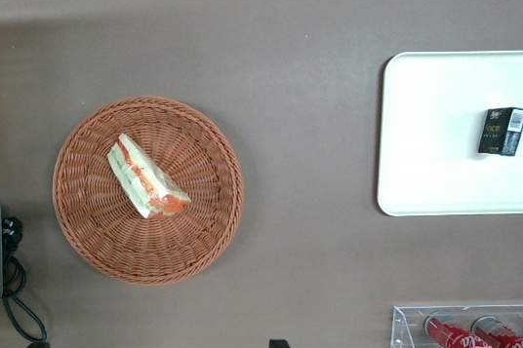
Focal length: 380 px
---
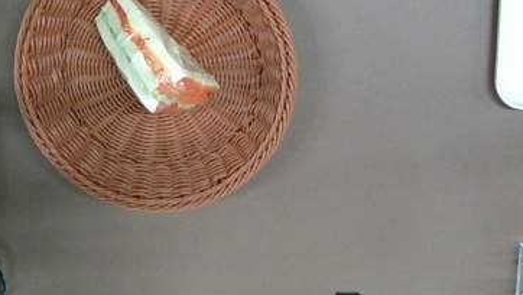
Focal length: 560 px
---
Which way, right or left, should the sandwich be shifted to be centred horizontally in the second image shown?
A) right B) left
A
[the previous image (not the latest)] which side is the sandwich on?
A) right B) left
B
